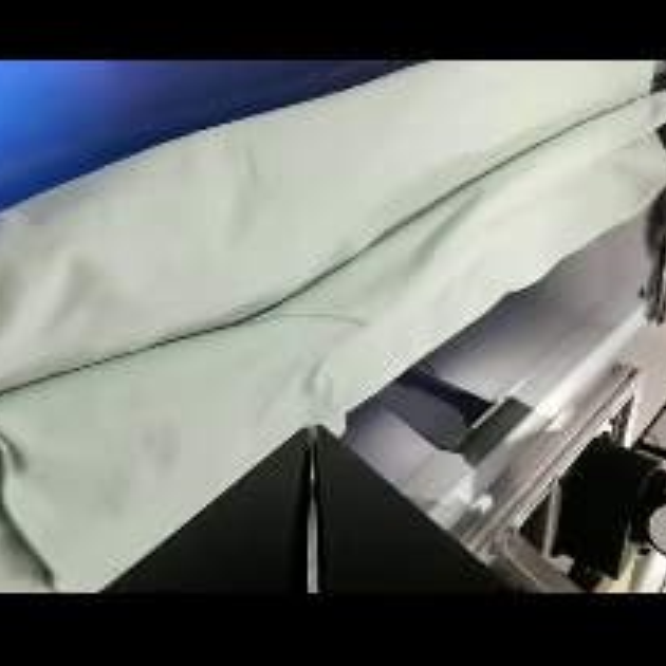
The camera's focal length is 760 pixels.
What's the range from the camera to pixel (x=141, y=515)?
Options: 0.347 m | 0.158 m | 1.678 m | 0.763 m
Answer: 0.347 m
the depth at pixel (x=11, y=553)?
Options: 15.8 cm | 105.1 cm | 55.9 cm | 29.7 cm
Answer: 29.7 cm
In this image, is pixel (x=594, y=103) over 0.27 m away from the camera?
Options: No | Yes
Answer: Yes
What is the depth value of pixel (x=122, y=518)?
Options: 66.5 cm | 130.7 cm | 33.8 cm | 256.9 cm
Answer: 33.8 cm
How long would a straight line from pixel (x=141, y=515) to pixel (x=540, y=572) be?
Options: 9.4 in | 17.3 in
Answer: 17.3 in
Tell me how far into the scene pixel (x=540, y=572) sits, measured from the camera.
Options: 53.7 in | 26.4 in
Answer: 26.4 in
